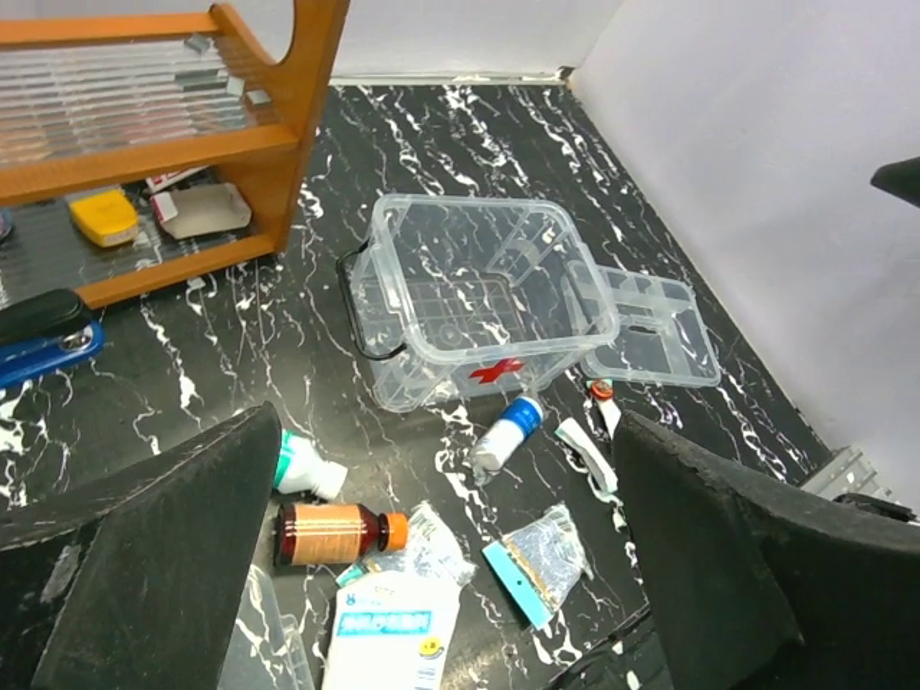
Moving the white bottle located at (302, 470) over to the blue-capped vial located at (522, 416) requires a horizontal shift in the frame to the right.
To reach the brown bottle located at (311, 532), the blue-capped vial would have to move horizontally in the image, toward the left.
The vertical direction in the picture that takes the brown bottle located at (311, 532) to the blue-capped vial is up.
